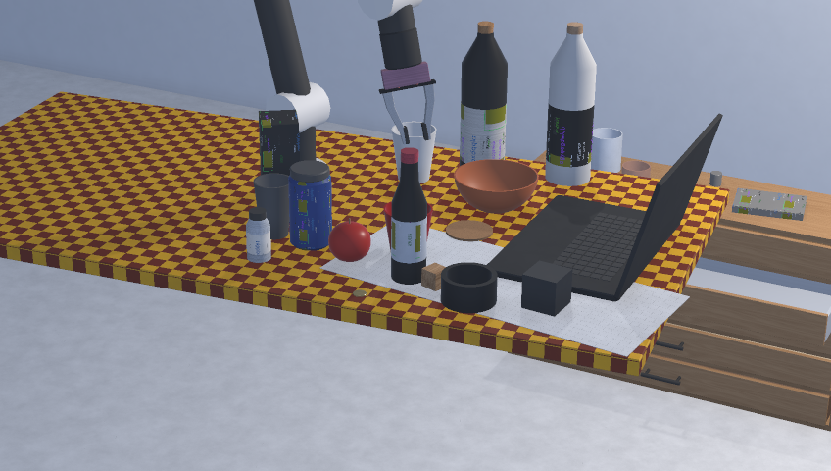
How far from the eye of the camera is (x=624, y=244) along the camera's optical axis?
2.886 m

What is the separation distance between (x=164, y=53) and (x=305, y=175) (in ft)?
11.768

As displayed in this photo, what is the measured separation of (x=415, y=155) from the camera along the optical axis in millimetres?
2687

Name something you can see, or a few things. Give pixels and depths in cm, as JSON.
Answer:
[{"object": "jar", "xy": [310, 205], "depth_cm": 284.2}, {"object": "coaster", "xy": [468, 231], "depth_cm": 295.5}]

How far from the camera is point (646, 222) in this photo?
8.625 ft

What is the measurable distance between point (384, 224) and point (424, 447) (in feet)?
3.778

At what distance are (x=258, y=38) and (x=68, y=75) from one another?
923 mm

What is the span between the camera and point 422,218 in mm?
2725

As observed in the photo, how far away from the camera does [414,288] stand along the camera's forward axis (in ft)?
9.021

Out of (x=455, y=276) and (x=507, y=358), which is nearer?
(x=455, y=276)

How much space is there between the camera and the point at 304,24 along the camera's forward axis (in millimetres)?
5935

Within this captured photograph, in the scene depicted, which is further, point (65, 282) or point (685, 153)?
point (65, 282)

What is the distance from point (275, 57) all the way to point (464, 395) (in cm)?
145.2

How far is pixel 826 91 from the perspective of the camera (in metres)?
5.145

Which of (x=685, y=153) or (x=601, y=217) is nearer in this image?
(x=685, y=153)

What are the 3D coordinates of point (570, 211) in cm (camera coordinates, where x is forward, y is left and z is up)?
(301.9, -28.7, 4.4)

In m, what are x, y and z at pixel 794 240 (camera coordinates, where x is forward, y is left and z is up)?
(3.934, -0.912, -0.013)

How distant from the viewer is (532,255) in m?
2.845
